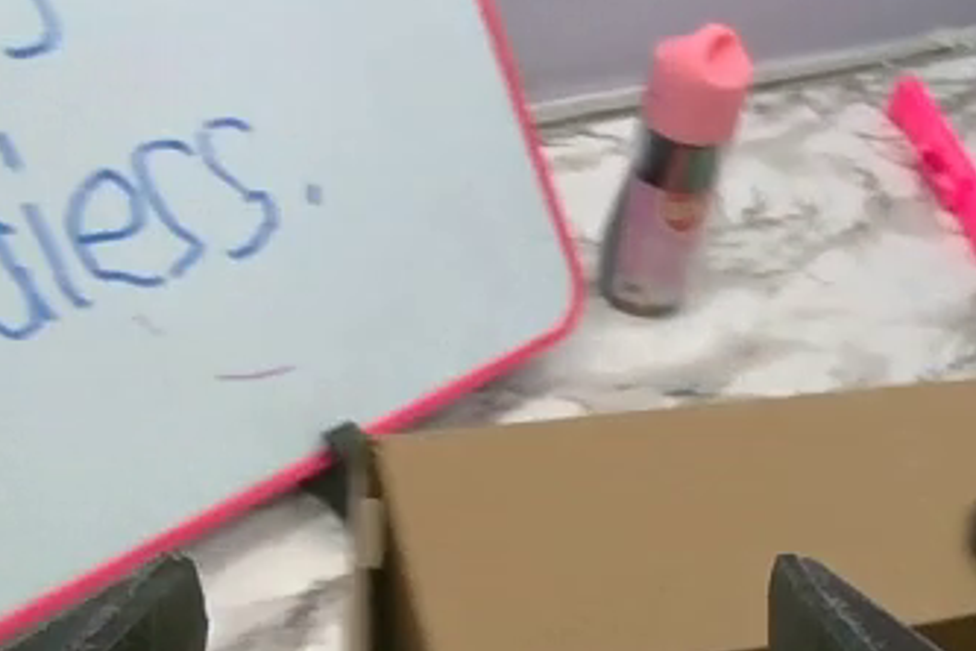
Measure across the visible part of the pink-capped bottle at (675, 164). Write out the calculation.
Real size ≈ 13.3 cm
Edges: (635, 311), (714, 25)
Size in pixels = √((714 − 635)² + (311 − 25)²) = 297 px
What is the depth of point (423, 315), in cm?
48.3
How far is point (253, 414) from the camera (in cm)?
43.9
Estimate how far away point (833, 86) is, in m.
0.792
